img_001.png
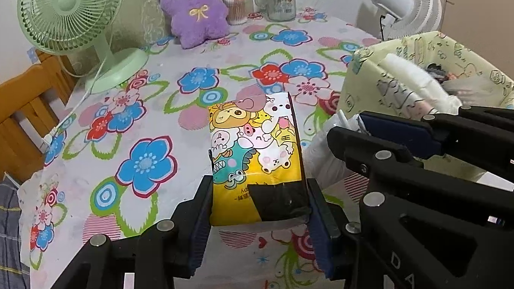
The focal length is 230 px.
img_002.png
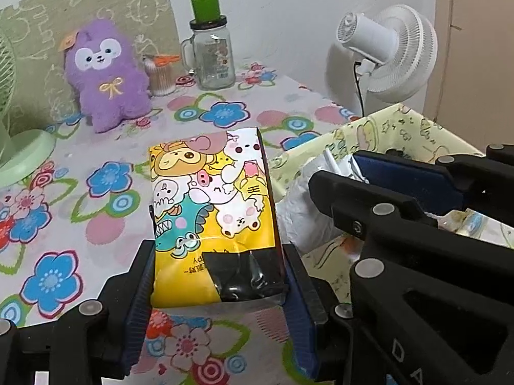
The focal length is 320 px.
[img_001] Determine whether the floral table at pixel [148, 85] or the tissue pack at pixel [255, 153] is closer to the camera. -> The closer one is the tissue pack.
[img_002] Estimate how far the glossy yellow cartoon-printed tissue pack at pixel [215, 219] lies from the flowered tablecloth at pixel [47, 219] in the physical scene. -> ~14.6 inches
